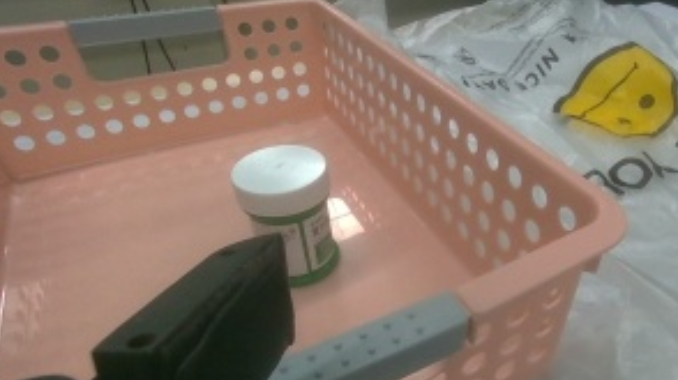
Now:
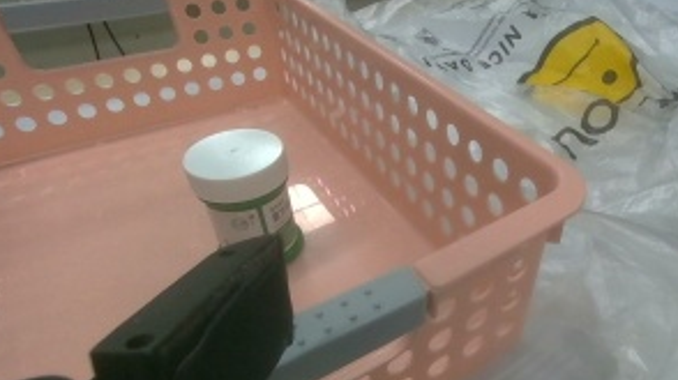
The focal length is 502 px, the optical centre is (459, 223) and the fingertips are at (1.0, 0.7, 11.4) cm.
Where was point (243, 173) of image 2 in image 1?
[288, 188]
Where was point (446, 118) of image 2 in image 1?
[486, 142]
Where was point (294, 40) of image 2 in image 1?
[338, 59]
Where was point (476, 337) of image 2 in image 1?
[508, 362]
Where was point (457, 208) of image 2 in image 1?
[494, 232]
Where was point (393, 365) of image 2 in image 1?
out of view
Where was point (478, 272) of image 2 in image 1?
[517, 300]
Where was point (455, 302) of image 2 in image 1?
[490, 328]
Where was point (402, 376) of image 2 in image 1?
out of view
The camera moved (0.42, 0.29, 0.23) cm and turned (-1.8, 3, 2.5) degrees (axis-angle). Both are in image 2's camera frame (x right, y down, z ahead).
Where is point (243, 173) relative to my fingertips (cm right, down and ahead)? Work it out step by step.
In image 1: (288, 188)
Lens distortion: small
With the camera's turn undone = (288, 188) rotated by (1.8, -3, -2.5) degrees = (256, 180)
Disparity in x = 256 - 243 = 13 px
Pixels from centre = 256 - 459 = -203 px
Depth = (focal length * move right - pixels from centre * move ahead) / disparity = (502 * 0.42 - (-203) * 0.23) / 13 = (210.84 - (-46.69)) / 13 = 257.53 / 13 = 19.8 cm
Right of the camera = (x - centre x) * depth / focal length = (243 - 459) * 19.8 / 502 = -8.5 cm
Down from the camera = (y - centre y) * depth / focal length = (173 - 223) * 19.8 / 502 = -2.0 cm
From the fingertips = (right, down, depth) - fingertips = (-8.5, -2.0, 19.8) - (1.0, 0.7, 11.4) = (-9.5, -2.7, 8.4) cm
If I closed now, would that point be between the fingertips? no
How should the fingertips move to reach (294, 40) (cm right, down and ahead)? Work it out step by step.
In image 1: (338, 59)
Lens distortion: small
With the camera's turn undone = (338, 59) rotated by (1.8, -3, -2.5) degrees = (301, 45)
Disparity in x = 301 - 294 = 7 px, too small to triangulate
Depth: about 31.4 cm
Right of the camera: about -10.4 cm
Down from the camera: about -11.6 cm
From the fingertips = (right, down, depth) - fingertips = (-10.4, -11.6, 31.4) - (1.0, 0.7, 11.4) = (-11.4, -12.3, 20.0) cm
If I closed now, would that point be between the fingertips? no
